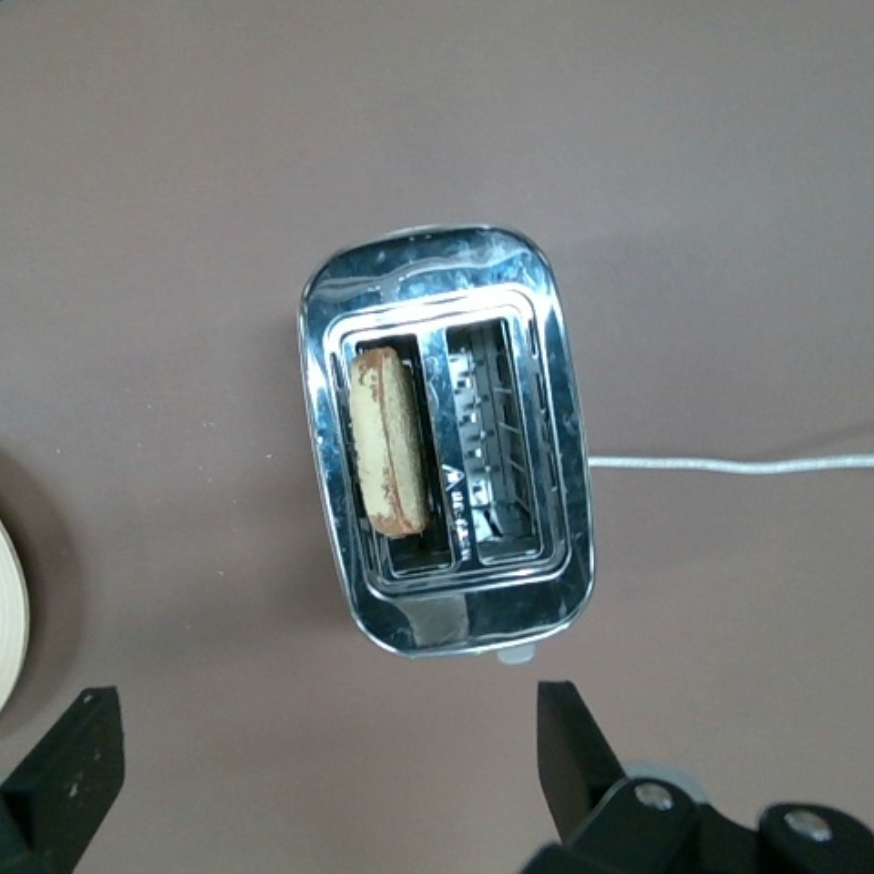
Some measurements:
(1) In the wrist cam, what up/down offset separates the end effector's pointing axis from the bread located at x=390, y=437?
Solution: up 1.4 inches
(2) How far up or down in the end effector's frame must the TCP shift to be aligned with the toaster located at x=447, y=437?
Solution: up 1.3 inches
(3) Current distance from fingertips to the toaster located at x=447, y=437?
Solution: roughly 9.9 inches
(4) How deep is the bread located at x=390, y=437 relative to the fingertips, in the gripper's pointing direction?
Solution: roughly 8.4 inches
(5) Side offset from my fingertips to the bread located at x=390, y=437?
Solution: right 0.8 inches
